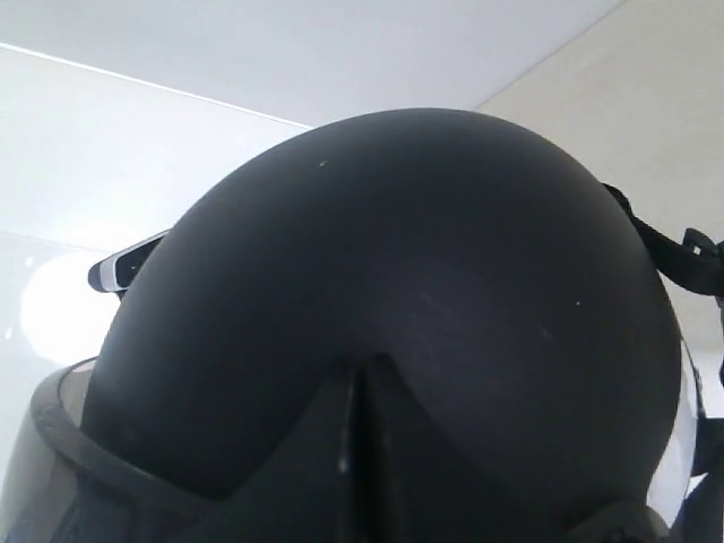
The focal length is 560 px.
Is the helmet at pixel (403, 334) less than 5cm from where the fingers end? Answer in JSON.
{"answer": true}

